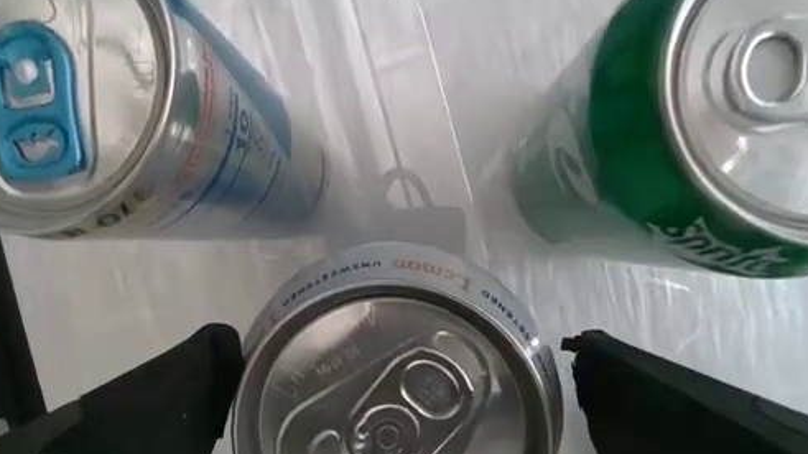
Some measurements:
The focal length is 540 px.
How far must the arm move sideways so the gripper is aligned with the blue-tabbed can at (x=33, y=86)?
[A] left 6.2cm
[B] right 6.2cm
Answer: A
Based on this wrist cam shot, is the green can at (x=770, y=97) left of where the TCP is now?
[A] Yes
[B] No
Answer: B
